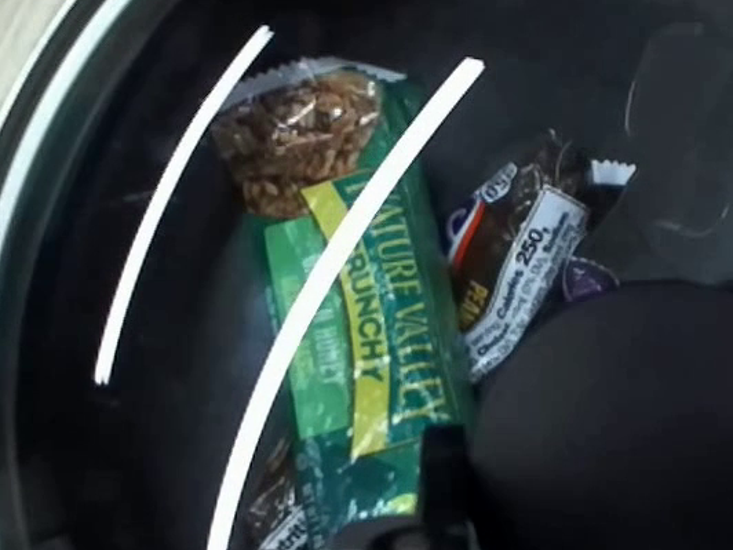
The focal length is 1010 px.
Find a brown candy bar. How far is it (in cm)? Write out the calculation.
Position in the image: (528, 247)
Edges: (459, 209), (558, 277)
Span in the image = √((558 - 459)² + (277 - 209)²) = 120 px
Actual span ≈ 3.0 cm
Depth = focal length · actual span / span in the image = 1010 · 3.0 / 120 = 25.2 cm
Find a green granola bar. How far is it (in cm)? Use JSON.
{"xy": [385, 324], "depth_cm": 22.3}
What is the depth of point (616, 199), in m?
0.262
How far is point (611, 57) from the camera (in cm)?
26.1
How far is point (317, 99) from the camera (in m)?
0.248
